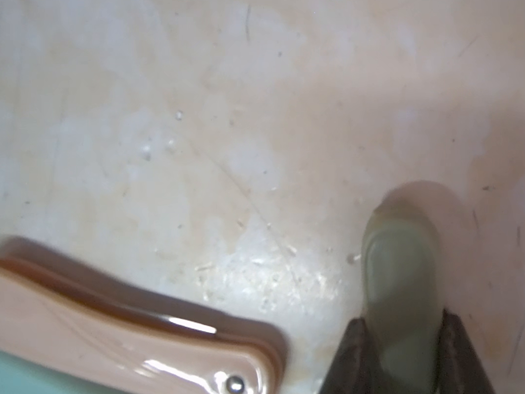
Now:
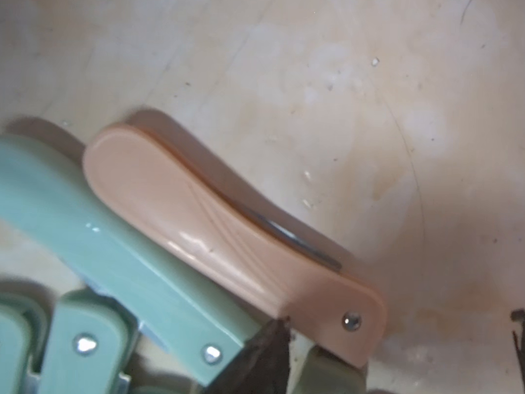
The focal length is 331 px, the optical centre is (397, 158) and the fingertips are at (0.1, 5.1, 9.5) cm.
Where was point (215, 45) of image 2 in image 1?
[34, 157]
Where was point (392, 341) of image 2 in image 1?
[299, 387]
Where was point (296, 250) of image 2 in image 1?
[165, 330]
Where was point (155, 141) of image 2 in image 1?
[5, 269]
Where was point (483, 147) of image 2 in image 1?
[319, 162]
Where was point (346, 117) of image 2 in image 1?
[173, 180]
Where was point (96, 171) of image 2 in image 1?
out of view
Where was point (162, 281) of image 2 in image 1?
out of view
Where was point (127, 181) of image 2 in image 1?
out of view
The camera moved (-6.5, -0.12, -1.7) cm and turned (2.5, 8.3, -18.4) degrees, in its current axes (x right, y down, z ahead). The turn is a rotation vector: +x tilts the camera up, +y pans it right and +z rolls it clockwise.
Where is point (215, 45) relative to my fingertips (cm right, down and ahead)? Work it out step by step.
Match in image 1: (34, 157)
Lens distortion: small
Without the rotation = (34, 157) rotated by (-2.5, -8.3, 18.4) degrees = (-66, 28)
Disparity in x = -66 − 215 = -281 px
Pixels from centre = -66 − 397 = -463 px
Depth = (focal length × move right − pixels from centre × move ahead) ÷ disparity = (331 × (-6.5) − (-463) × (-1.7)) ÷ (-281) = (-2151.5 − 787.1) ÷ (-281) = -2938.6 ÷ (-281) = 10.5 cm
Right of the camera ≈ -5.8 cm
Down from the camera ≈ -3.3 cm
From the fingertips = (right, down, depth) − fingertips = (-5.8, -3.3, 10.5) − (0.1, 5.1, 9.5) = (-5.9, -8.4, 1.0) cm
Between the fingers? no
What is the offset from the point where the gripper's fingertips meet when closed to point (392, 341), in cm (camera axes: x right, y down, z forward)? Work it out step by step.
Match in image 1: (299, 387)
Lens distortion: small
Without the rotation = (299, 387) rotated by (-2.5, -8.3, 18.4) degrees = (162, 371)
Disparity in x = 162 − 392 = -230 px
Pixels from centre = 162 − 397 = -235 px
Depth = (focal length × move right − pixels from centre × move ahead) ÷ disparity = (331 × (-6.5) − (-235) × (-1.7)) ÷ (-230) = (-2151.5 − 399.5) ÷ (-230) = -2551 ÷ (-230) = 11.1 cm
Right of the camera ≈ -0.2 cm
Down from the camera ≈ 5.7 cm
From the fingertips = (right, down, depth) − fingertips = (-0.2, 5.7, 11.1) − (0.1, 5.1, 9.5) = (-0.3, 0.6, 1.6) cm
Between the fingers? maybe
